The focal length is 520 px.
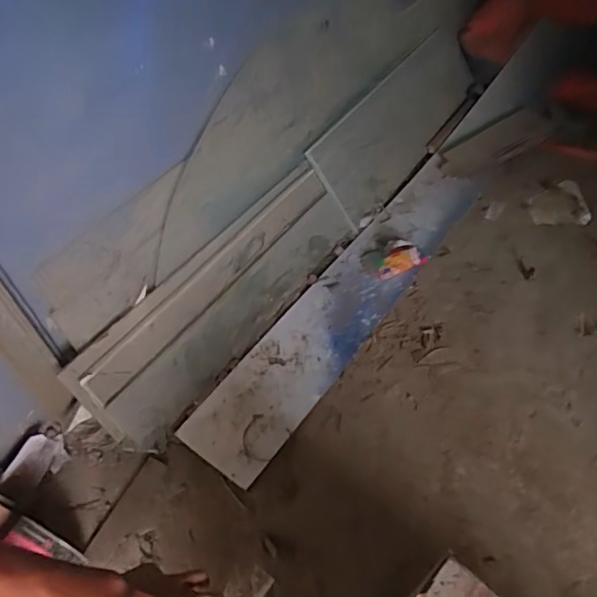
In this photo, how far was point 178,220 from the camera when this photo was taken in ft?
4.17

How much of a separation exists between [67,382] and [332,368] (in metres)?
0.61

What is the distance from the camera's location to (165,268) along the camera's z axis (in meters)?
1.24

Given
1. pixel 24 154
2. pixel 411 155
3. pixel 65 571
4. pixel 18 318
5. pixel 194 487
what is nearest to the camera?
pixel 65 571

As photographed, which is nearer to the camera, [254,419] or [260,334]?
[254,419]

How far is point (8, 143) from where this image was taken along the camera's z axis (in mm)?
1247

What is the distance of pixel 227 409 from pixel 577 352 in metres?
0.88

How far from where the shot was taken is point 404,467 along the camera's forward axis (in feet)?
3.72

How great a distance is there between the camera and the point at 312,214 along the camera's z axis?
151.6 cm

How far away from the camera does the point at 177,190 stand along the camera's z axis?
49.22 inches

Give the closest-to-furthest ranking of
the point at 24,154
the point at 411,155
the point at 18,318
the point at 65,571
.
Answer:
the point at 65,571, the point at 18,318, the point at 24,154, the point at 411,155

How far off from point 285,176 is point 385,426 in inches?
28.83

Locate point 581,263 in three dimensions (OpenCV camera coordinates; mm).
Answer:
(784, -96, 1445)

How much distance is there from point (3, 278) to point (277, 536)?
72.8 cm

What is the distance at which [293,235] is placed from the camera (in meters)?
1.48

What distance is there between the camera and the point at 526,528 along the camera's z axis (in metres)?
1.05

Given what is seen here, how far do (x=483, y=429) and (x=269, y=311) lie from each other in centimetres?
59.2

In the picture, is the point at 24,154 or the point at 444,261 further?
the point at 444,261

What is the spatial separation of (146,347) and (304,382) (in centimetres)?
38.7

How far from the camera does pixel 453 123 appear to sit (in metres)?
1.97

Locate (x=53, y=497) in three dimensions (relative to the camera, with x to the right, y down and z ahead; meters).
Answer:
(-0.529, 0.429, 1.123)

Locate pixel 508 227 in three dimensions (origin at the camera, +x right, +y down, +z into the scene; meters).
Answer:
(0.623, -0.213, 1.549)

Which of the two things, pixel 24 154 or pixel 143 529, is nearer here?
pixel 143 529
